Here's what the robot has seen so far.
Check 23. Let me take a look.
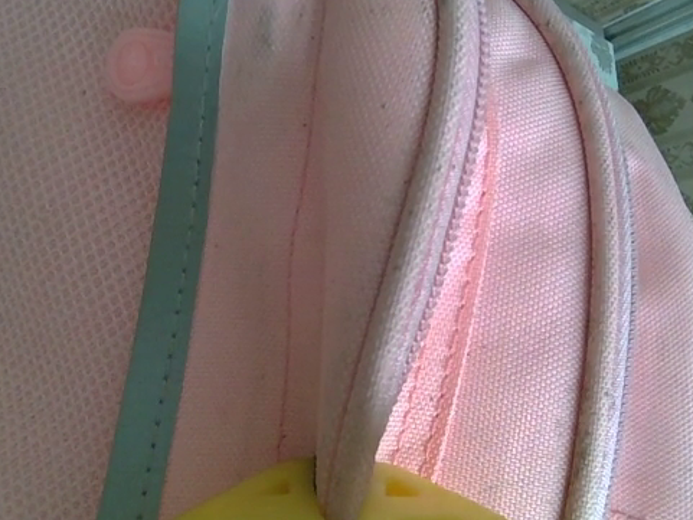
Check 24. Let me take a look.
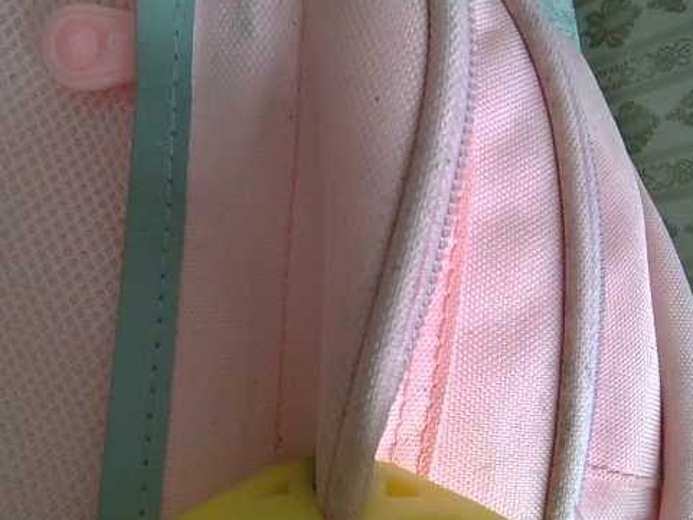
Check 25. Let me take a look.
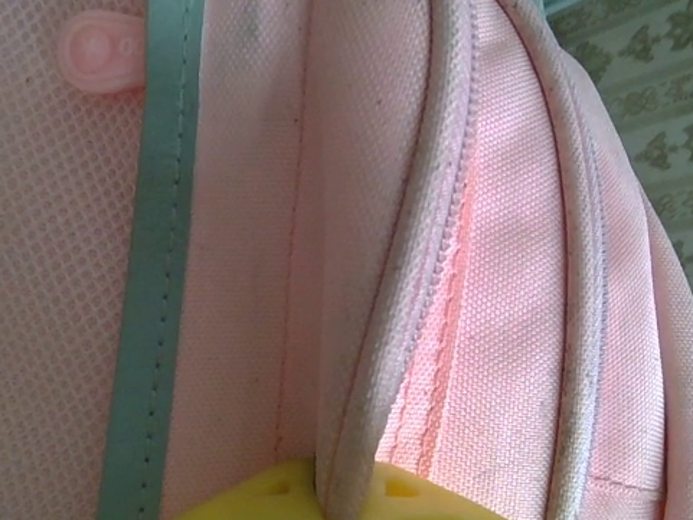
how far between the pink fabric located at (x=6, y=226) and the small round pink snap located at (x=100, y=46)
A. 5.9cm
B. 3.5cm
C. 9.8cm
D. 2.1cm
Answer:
B. 3.5cm
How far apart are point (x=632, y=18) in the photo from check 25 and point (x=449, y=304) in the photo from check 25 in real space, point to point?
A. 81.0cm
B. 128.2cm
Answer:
A. 81.0cm
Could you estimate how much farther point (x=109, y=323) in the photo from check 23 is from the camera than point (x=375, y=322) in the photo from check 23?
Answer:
2.3cm
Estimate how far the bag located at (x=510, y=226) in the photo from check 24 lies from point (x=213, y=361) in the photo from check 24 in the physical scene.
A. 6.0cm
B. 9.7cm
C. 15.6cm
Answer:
A. 6.0cm
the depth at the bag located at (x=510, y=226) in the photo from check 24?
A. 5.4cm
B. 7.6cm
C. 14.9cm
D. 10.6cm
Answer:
D. 10.6cm
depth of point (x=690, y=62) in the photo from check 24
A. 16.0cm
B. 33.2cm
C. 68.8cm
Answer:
C. 68.8cm
